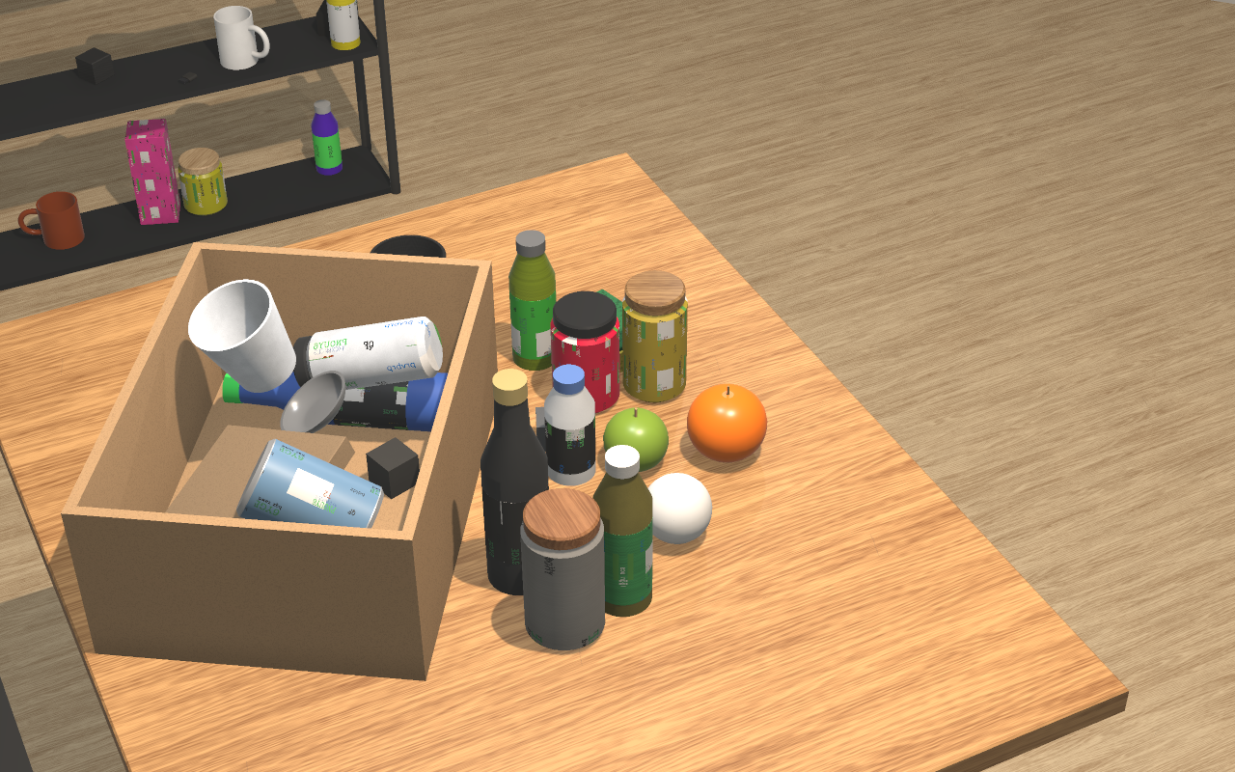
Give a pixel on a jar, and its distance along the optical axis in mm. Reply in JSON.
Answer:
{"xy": [371, 353], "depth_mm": 1917}

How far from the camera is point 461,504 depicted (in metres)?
1.880

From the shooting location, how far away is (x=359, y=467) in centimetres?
197.3

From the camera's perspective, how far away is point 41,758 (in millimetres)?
2643

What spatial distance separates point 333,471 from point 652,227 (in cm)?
68.7

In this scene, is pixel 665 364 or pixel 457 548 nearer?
pixel 457 548

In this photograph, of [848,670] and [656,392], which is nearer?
[848,670]

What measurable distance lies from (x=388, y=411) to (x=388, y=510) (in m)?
0.111

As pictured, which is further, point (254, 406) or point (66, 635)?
point (66, 635)

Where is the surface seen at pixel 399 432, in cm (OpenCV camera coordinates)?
(-21.9, 4.7, 201.4)

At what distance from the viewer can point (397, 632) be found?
5.647 ft

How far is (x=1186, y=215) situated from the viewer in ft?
11.858

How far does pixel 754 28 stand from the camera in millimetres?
4161

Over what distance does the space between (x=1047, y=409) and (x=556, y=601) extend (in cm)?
163.7

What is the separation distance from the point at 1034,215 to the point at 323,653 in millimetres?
2194

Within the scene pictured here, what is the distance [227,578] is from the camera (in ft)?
5.589

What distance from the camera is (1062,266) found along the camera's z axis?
3.494 m

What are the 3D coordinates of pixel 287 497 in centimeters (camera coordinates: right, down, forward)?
(-28.2, 9.5, 170.5)
